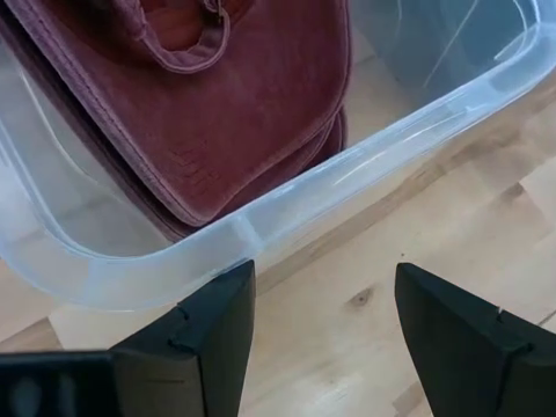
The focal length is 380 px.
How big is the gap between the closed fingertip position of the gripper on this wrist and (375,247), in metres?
0.16

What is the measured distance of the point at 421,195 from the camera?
27.9 cm

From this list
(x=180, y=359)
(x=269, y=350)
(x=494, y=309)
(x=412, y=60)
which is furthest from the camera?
(x=412, y=60)

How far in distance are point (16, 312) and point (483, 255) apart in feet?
1.02

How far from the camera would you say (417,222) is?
27.2 cm

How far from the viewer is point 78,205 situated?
0.808 ft

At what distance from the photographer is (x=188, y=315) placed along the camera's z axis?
7.3 centimetres

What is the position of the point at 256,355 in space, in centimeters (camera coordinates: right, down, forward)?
(-1.3, 9.1, 23.3)

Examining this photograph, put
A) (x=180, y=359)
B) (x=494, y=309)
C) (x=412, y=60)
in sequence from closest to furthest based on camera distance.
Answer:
(x=180, y=359) → (x=494, y=309) → (x=412, y=60)

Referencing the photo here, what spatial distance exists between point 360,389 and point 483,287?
116 millimetres

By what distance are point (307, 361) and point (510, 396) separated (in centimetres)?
19.1

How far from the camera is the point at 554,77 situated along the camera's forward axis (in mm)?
324

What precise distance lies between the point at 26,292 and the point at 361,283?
0.21 m

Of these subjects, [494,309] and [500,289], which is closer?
[494,309]

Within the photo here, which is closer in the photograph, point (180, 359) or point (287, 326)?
point (180, 359)

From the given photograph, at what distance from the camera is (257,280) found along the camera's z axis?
24.7cm

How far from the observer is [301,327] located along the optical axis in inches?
9.49

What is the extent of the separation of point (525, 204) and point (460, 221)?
0.195 feet

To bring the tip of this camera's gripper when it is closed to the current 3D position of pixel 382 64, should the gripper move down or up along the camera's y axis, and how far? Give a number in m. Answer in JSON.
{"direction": "up", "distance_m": 0.135}

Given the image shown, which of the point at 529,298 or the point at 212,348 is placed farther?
the point at 529,298

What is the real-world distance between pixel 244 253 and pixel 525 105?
317 mm

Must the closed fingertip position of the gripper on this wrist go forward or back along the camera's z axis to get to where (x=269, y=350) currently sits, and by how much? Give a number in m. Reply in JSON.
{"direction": "forward", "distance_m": 0.126}

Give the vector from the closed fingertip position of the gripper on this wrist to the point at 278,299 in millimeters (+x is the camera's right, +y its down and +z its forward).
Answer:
(-15, 39, 136)

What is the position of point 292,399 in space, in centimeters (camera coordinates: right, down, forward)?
(0.9, 11.7, 22.8)

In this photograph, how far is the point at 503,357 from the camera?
5.8 centimetres

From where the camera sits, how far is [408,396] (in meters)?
0.23

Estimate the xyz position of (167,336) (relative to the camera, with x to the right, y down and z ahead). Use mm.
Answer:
(-19, 22, 64)
